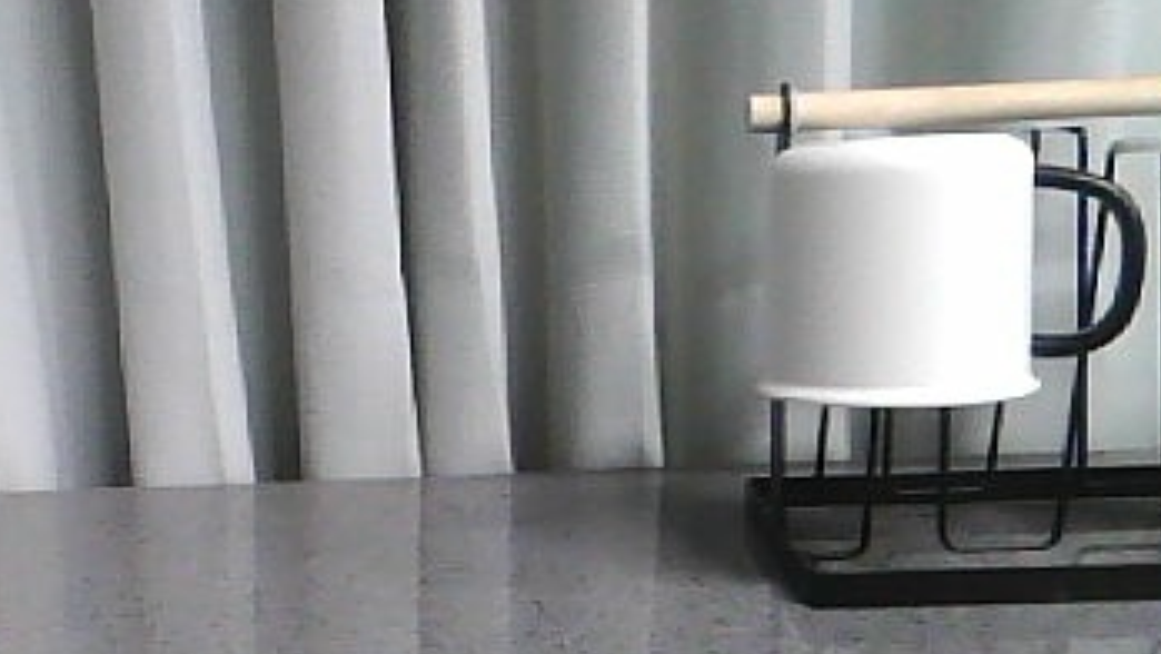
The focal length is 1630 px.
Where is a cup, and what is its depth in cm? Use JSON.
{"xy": [895, 231], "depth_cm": 54.2}
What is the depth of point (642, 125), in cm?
78.7
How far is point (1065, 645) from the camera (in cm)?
55.1
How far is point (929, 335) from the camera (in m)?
0.55
